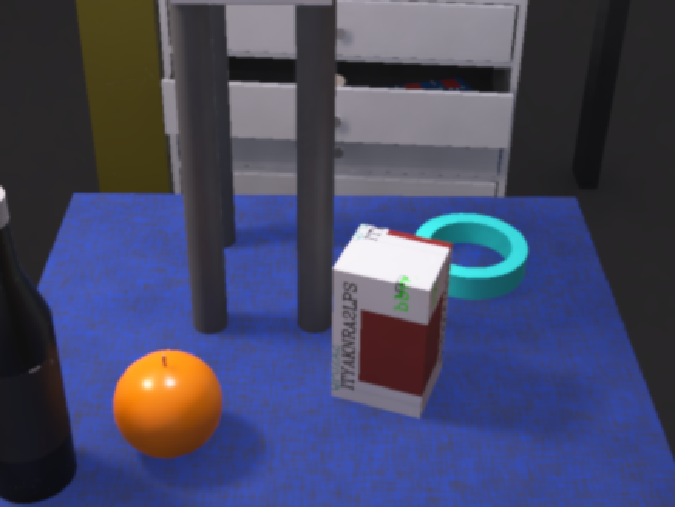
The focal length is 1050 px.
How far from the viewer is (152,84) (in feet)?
7.153

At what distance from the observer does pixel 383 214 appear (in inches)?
41.08

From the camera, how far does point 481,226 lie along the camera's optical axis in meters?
0.990

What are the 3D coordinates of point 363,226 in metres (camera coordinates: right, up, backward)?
(0.020, 0.021, -0.800)

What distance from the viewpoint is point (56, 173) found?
2788 millimetres

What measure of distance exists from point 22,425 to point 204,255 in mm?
209

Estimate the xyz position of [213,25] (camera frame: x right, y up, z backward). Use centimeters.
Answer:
(-10.2, 18.8, -86.2)

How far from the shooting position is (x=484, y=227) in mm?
990

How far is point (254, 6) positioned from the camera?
6.751 feet

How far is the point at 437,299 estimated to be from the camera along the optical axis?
2.531 feet

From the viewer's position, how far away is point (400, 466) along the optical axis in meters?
0.767

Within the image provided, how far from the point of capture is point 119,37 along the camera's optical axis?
212.0 cm

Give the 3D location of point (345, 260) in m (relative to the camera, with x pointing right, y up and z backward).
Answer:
(0.006, -0.005, -0.763)
